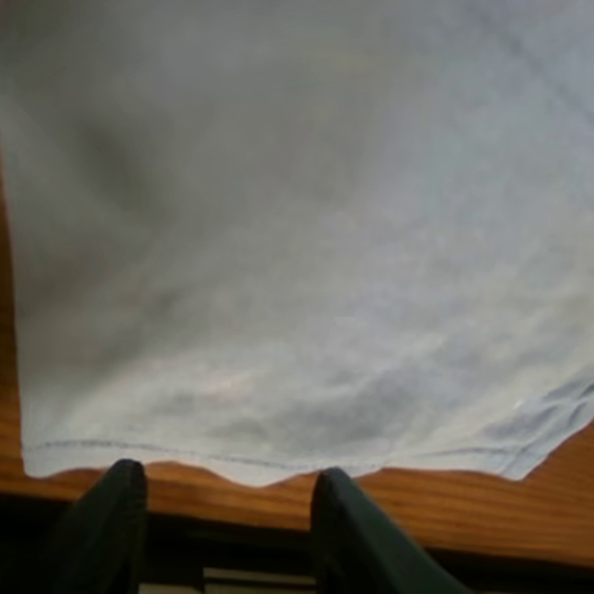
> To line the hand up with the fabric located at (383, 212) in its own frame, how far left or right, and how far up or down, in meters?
Move 0.036m to the right and 0.035m up.
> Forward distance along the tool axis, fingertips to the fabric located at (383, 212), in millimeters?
51mm from the fingertips.
